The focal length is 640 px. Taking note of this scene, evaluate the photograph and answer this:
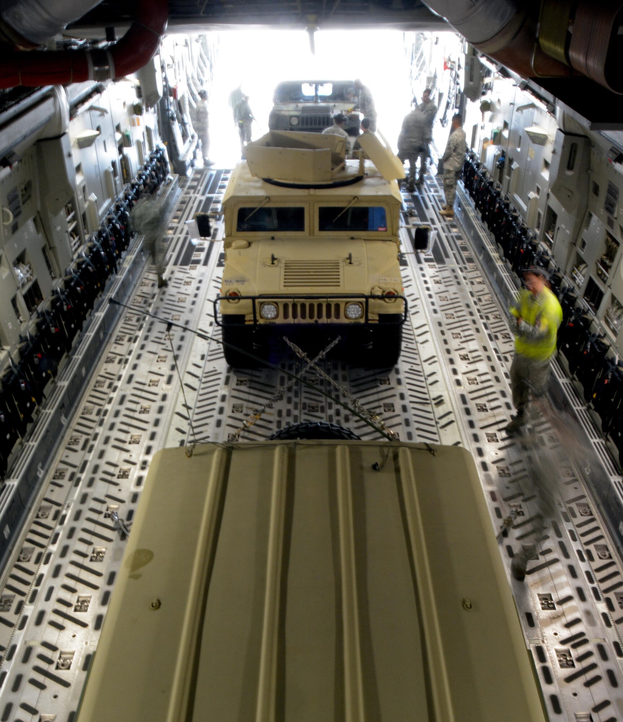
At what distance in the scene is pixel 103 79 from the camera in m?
5.93

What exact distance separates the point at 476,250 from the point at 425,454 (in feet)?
20.9

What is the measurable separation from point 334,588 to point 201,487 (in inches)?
33.4

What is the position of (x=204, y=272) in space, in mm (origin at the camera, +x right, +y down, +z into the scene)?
(-1421, -1174, 8523)

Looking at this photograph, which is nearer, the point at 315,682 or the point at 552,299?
the point at 315,682

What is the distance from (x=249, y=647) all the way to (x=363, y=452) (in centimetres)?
118

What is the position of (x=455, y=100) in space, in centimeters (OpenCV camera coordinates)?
(257, -466, 1152)

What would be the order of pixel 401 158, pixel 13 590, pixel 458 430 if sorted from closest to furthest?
pixel 13 590 → pixel 458 430 → pixel 401 158

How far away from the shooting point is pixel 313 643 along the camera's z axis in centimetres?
242

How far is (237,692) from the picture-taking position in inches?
89.0

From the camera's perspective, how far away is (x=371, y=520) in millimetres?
2910

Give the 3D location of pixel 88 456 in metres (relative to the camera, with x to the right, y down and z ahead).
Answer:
(-1.92, 0.82, 5.54)

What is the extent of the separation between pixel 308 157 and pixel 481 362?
2747mm

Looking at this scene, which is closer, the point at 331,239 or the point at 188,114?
the point at 331,239

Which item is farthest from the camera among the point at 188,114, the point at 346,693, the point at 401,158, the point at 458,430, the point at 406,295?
the point at 188,114

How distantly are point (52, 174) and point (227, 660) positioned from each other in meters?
5.76

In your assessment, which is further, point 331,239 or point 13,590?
point 331,239

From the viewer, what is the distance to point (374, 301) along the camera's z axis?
600 cm

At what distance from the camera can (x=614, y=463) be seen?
5238 mm

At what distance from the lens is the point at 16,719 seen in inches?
144

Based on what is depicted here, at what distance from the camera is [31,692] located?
381 cm

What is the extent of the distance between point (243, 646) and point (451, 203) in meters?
8.81

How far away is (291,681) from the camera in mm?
2297
